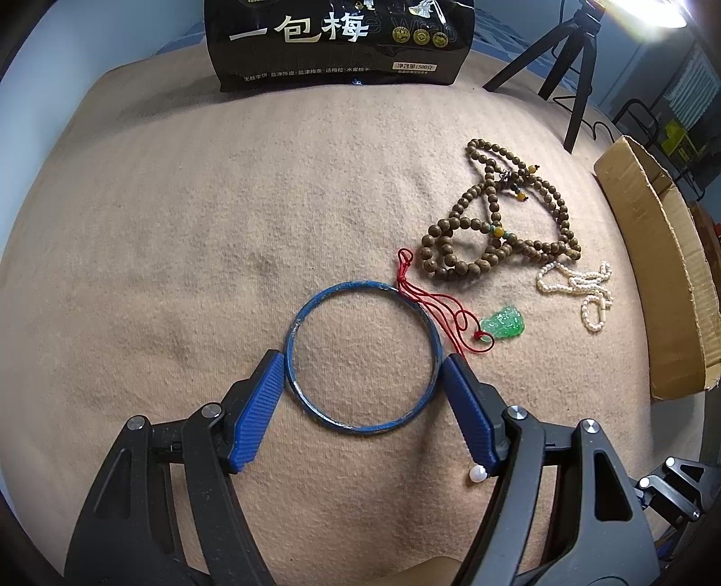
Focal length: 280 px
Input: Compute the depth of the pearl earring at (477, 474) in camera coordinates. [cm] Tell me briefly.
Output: Approximately 10.1 centimeters.
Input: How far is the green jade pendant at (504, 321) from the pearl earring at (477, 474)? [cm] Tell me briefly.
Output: It's about 8.0 centimeters.
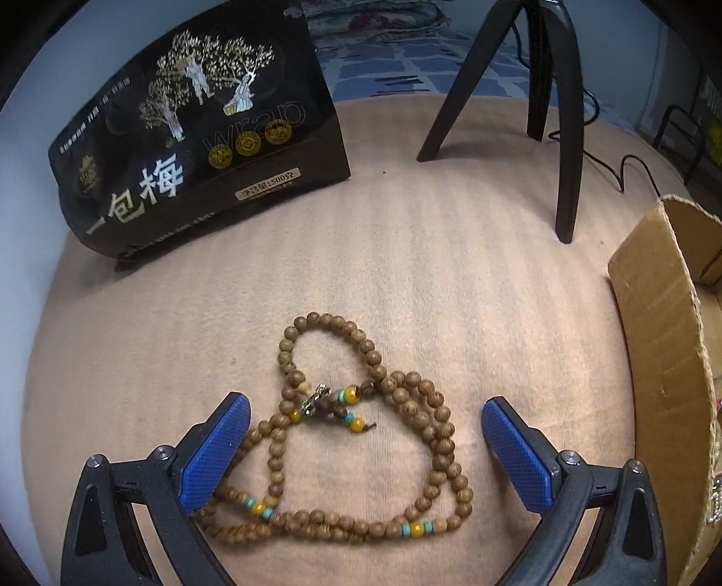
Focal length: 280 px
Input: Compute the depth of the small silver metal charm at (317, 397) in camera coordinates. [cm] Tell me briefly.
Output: Approximately 11.5 centimeters.
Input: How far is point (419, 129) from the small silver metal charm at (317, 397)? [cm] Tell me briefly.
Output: It's about 24.4 centimeters.
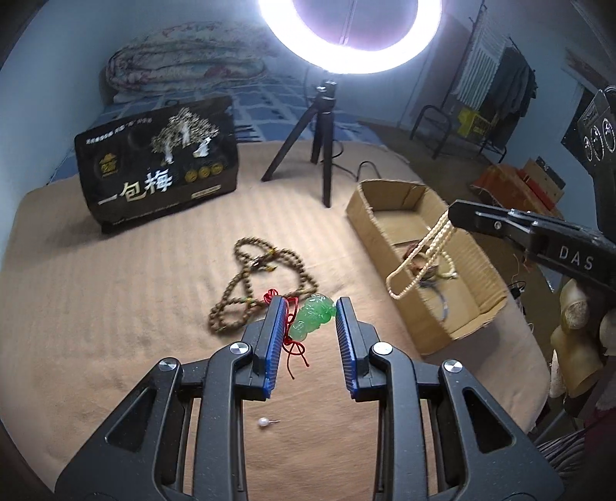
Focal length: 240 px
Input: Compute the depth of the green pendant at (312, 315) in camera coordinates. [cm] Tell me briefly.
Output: Approximately 12.6 centimeters.
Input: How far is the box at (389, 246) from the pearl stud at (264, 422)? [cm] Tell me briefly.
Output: It's about 23.7 centimeters.
